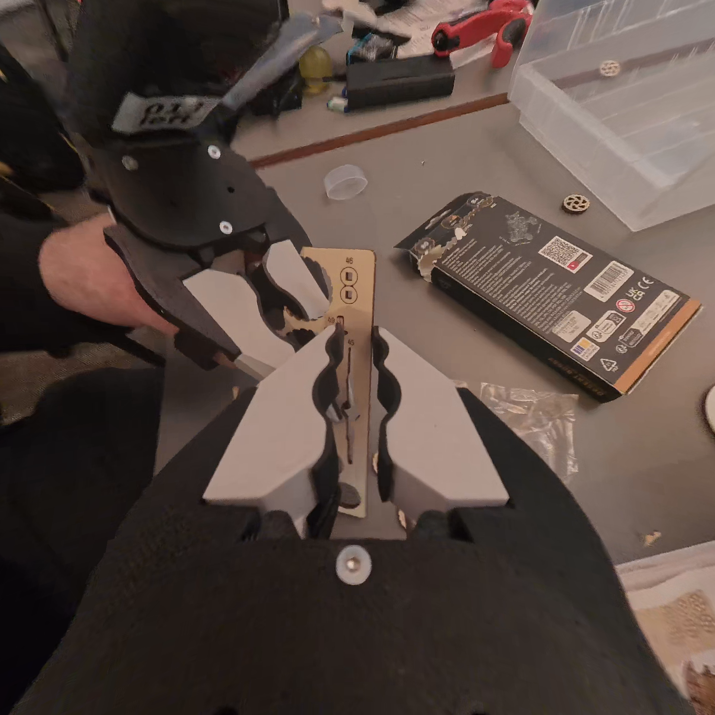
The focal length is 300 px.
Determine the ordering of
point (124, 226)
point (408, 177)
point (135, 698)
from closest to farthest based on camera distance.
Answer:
1. point (135, 698)
2. point (124, 226)
3. point (408, 177)

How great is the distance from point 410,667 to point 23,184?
4.851 feet

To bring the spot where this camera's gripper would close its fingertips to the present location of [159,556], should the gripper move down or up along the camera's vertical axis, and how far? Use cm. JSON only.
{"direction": "down", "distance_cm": 5.0}

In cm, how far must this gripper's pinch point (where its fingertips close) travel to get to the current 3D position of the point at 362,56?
44.9

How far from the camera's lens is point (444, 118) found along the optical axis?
0.37 metres

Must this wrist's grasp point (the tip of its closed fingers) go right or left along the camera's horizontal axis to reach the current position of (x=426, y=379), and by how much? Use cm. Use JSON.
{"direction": "right", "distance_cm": 2.2}

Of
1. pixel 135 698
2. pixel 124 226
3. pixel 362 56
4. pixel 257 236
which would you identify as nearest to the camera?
pixel 135 698

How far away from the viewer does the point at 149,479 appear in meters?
0.24

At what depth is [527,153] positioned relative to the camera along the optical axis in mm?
318

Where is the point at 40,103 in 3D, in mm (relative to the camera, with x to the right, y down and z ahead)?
(-920, -737, 870)

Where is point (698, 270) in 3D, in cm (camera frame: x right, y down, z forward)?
(27.0, -6.9, 23.7)

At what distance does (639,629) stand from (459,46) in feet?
1.78

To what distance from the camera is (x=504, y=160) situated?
319 mm

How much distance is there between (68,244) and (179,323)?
112 mm

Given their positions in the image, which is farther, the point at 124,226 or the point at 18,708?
the point at 124,226

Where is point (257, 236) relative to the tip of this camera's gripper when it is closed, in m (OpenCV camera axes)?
(-0.054, -0.049, 0.006)

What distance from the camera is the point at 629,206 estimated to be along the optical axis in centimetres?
24.8

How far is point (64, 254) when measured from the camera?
0.18m

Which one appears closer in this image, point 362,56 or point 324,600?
point 324,600

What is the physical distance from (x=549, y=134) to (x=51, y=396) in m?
0.56

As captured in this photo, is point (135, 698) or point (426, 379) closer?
point (135, 698)

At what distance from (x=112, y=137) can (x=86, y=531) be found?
0.871ft

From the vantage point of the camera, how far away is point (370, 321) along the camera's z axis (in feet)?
0.48

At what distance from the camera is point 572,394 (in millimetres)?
204

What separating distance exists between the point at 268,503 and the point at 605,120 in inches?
18.61

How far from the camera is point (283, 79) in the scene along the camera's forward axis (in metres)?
0.40

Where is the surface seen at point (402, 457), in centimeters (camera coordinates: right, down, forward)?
(1.1, 2.4, 7.2)
